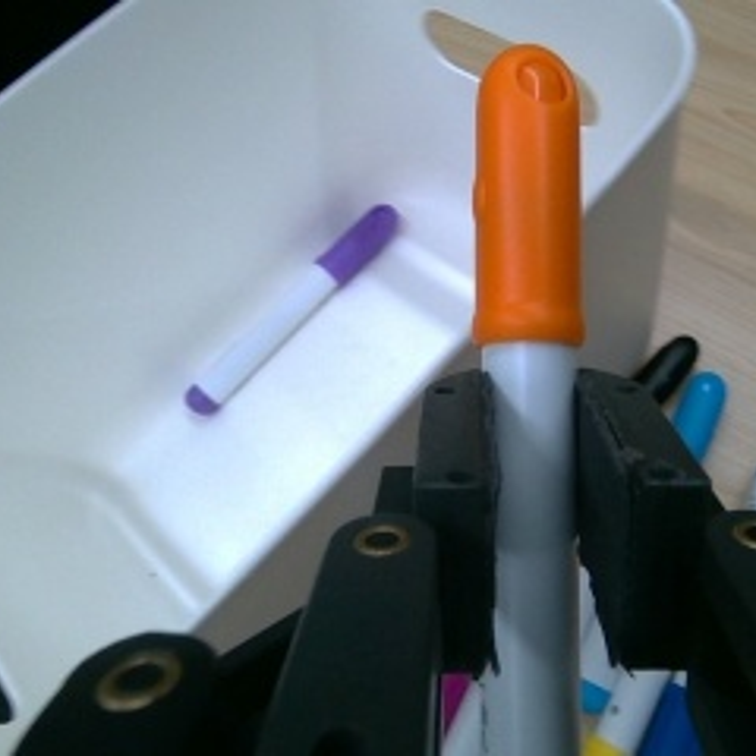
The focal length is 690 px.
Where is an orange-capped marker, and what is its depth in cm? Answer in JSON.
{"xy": [530, 203], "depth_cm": 9.3}
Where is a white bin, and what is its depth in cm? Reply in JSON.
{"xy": [39, 222], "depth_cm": 24.0}
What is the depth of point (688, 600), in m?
0.073
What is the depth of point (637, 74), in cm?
20.3
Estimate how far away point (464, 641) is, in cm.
7.4
